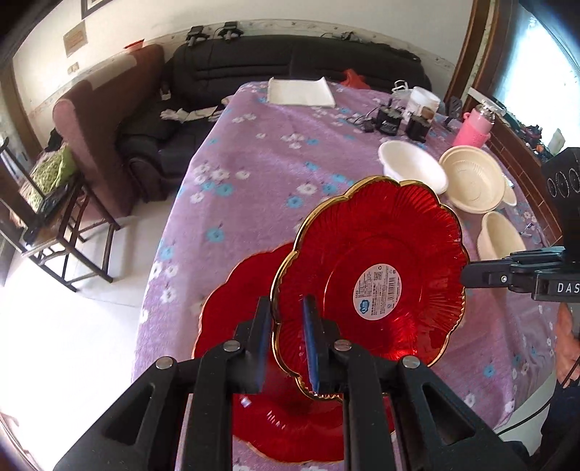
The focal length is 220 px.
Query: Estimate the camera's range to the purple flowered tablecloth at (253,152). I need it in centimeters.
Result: 34.3 cm
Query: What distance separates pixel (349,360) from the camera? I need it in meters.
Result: 0.069 m
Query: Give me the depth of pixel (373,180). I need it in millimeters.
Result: 123 mm
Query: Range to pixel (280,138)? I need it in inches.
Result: 15.2 in
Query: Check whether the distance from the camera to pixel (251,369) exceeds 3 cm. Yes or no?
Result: yes
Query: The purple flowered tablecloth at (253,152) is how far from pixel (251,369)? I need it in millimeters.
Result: 339 mm
